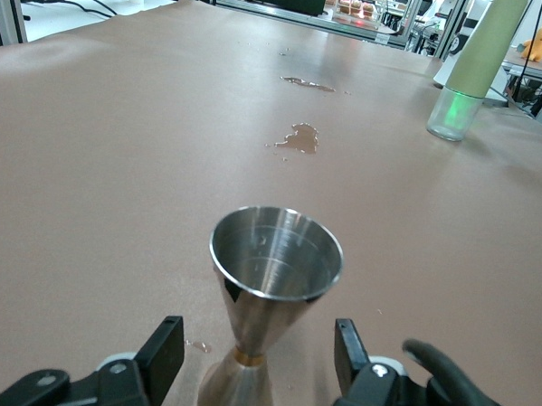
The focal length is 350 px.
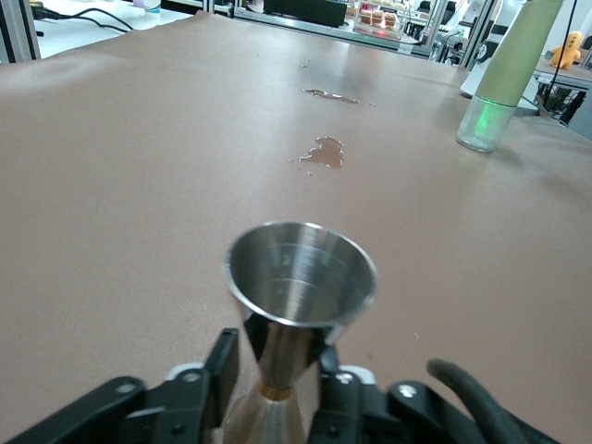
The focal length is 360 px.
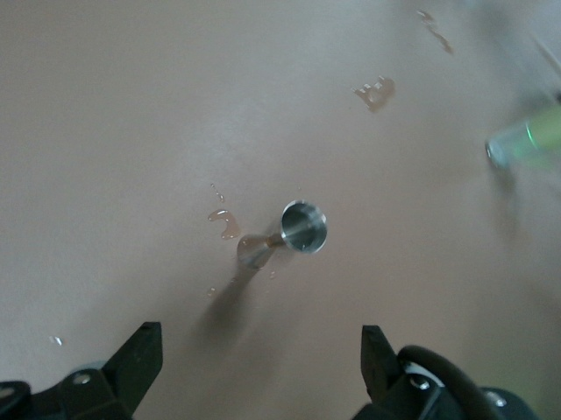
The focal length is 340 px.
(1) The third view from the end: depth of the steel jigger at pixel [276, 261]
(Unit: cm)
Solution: 14 cm
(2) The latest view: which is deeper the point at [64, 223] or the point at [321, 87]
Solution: the point at [321, 87]
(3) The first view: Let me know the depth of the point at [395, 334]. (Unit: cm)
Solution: 25 cm
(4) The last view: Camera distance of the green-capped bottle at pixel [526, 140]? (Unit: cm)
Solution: 66 cm
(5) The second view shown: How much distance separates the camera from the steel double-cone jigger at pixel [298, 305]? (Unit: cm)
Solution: 14 cm
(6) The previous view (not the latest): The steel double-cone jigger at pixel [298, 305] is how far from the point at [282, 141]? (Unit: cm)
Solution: 40 cm
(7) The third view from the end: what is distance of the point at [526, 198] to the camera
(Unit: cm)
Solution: 49 cm
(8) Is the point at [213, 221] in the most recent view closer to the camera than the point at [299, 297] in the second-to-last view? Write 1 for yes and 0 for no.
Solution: 0
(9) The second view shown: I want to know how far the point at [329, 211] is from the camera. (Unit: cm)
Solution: 37 cm
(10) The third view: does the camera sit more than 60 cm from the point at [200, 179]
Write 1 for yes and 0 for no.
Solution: 0
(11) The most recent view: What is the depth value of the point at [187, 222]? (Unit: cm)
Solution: 37 cm
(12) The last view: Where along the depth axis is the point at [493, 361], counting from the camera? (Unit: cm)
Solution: 54 cm
